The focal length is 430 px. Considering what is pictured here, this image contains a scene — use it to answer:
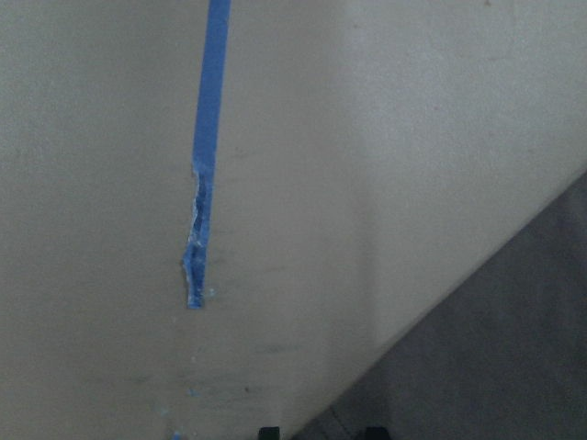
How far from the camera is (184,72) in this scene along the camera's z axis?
0.623ft

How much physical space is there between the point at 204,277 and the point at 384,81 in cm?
11.4

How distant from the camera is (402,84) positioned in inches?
7.36

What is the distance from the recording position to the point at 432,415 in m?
0.159

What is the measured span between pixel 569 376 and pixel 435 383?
5.1 centimetres

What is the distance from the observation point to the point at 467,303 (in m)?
0.167

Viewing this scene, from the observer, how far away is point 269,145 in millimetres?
182

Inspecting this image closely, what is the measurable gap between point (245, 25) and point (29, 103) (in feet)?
0.333

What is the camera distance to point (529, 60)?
189 millimetres

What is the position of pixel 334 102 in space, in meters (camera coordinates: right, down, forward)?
(0.018, -0.051, 0.186)

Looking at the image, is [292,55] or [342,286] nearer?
[342,286]

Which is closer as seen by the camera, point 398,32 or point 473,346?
point 473,346

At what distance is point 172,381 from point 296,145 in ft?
0.350

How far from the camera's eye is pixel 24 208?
0.178 metres

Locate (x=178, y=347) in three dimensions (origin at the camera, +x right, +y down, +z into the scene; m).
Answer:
(-0.045, 0.050, 0.166)

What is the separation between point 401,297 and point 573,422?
0.077 m

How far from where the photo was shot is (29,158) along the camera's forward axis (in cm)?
18.2

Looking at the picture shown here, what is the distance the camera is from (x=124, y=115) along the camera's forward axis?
186 millimetres

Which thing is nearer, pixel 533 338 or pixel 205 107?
pixel 533 338

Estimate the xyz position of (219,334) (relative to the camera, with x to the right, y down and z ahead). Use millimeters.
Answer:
(-29, 45, 167)
